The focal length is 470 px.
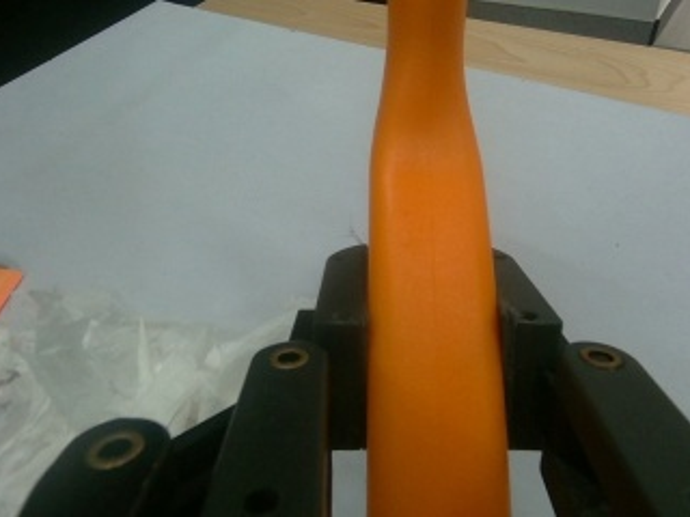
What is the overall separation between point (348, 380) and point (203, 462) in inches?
0.99

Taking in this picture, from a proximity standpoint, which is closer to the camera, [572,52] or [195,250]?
[195,250]

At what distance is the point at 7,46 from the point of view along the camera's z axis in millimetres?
438

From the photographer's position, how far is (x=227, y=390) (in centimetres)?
14.7

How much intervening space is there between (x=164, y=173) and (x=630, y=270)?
0.251 metres

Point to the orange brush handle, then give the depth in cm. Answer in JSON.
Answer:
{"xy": [434, 324], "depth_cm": 8.0}

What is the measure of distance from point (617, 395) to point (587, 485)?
0.014 meters

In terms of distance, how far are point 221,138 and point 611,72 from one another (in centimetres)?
25.6

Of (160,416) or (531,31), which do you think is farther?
(531,31)

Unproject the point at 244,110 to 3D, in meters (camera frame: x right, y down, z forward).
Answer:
(-0.066, -0.098, 0.313)

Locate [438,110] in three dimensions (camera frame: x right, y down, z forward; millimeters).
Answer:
(19, -31, 96)

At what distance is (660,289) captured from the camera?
0.172 metres

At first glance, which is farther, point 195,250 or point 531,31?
point 531,31

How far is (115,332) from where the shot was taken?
0.502 ft

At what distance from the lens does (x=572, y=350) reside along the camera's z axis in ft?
0.234

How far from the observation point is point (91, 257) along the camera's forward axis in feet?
0.824

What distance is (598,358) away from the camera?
0.230 ft

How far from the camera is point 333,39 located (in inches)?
13.98
